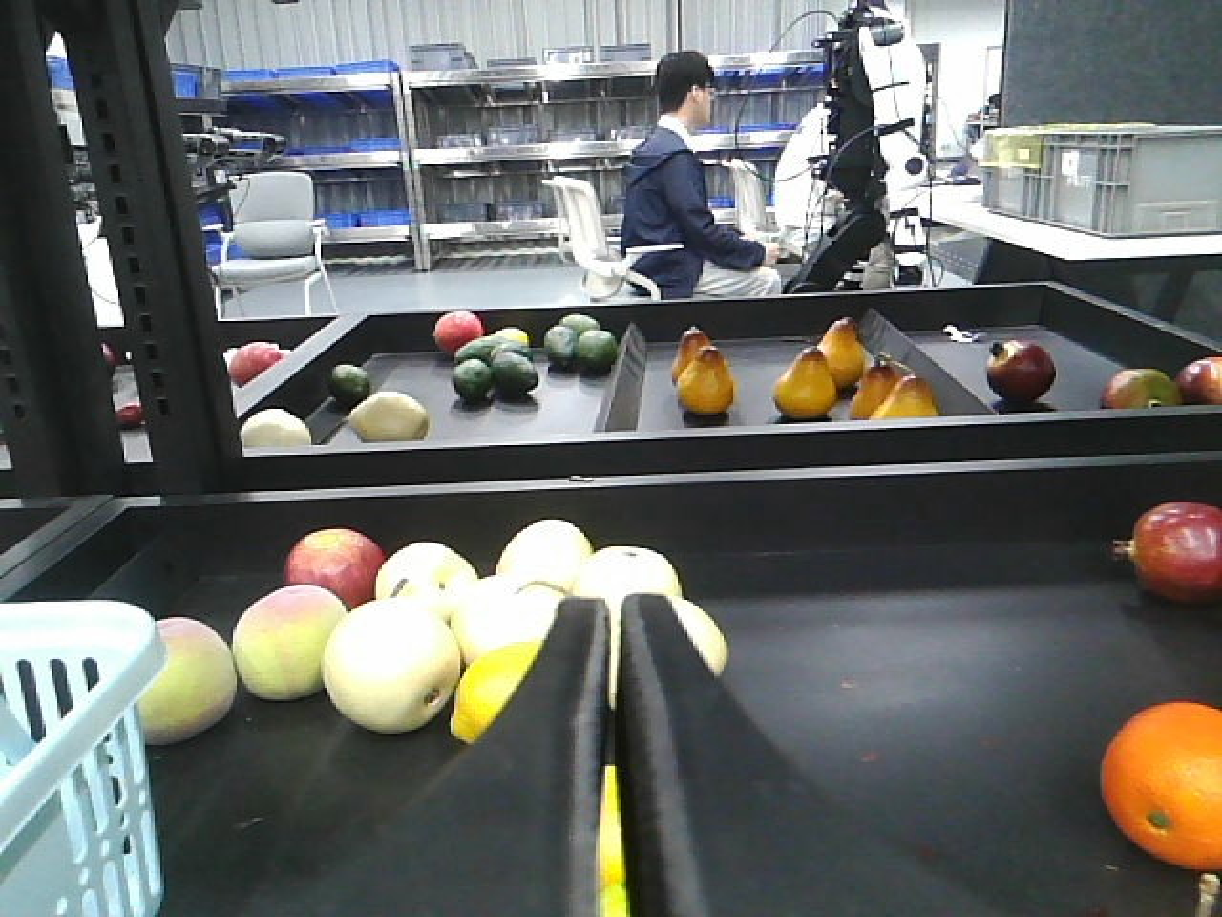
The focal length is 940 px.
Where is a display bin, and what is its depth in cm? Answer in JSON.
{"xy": [944, 640], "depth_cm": 68.4}
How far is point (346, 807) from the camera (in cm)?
55.1
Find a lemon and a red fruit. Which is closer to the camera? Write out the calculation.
Lemon: at (493, 677), depth ≈ 56.9 cm
Red fruit: at (1173, 549), depth ≈ 68.6 cm
Compare the depths: 56.9 < 68.6
Answer: lemon
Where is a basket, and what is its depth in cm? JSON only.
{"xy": [79, 835], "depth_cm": 39.6}
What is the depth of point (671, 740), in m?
0.082
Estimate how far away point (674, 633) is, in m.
0.102
